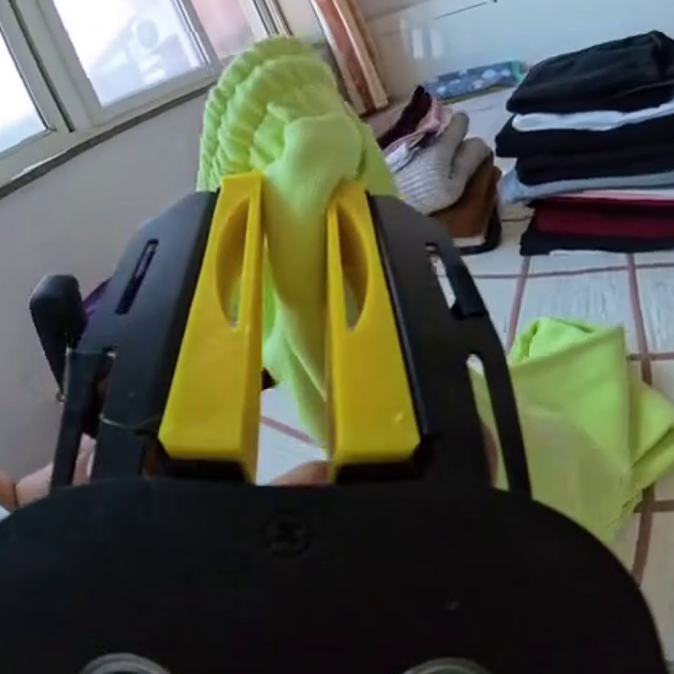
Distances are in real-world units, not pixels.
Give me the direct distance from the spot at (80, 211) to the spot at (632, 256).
117.2 cm
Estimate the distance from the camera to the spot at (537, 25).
136.1 cm
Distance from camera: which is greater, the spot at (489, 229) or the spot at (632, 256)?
The spot at (489, 229)
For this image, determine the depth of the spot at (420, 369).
7.6 cm
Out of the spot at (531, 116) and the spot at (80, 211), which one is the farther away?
The spot at (80, 211)
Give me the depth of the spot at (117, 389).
6.7 cm
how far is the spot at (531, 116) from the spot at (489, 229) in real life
23.9 cm
